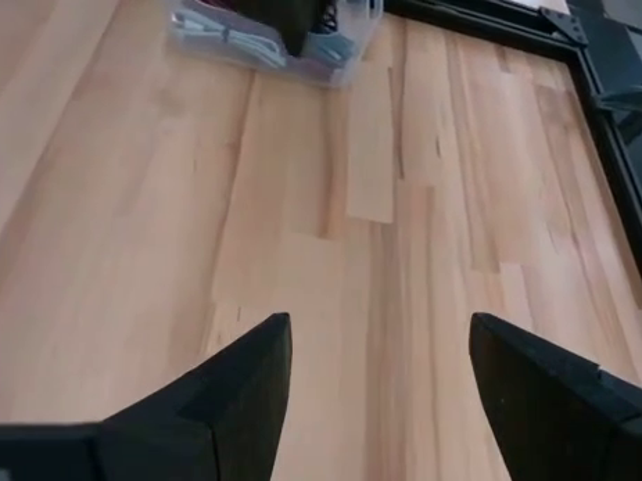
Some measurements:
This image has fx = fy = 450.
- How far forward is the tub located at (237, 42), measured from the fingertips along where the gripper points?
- about 14.6 in
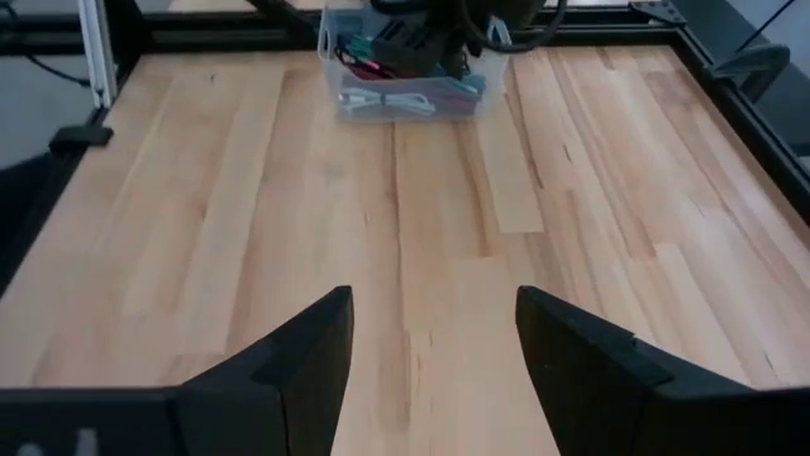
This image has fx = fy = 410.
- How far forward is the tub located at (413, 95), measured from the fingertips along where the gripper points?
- about 14.8 in
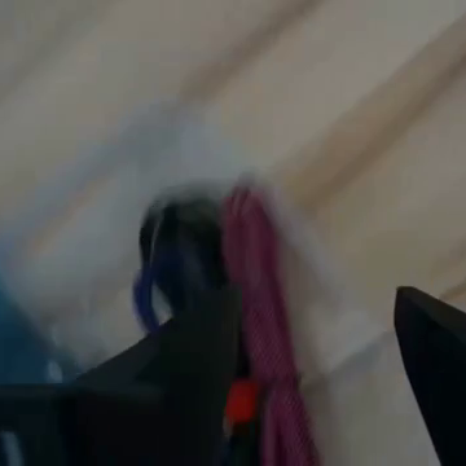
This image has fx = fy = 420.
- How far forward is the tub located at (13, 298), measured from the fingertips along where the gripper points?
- about 4.0 in
